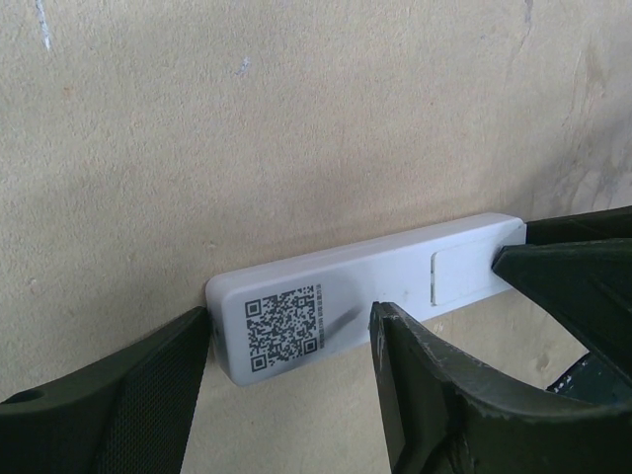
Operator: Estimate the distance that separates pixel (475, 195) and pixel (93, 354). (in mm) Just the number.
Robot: 178
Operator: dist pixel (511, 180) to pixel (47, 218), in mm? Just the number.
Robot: 206
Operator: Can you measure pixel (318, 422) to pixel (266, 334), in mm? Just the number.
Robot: 71
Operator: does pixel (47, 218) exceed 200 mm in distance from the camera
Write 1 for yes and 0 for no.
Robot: 0
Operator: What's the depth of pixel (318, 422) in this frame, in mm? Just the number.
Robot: 187
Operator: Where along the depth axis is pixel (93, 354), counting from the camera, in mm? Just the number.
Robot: 135
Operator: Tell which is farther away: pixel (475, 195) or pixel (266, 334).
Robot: pixel (475, 195)
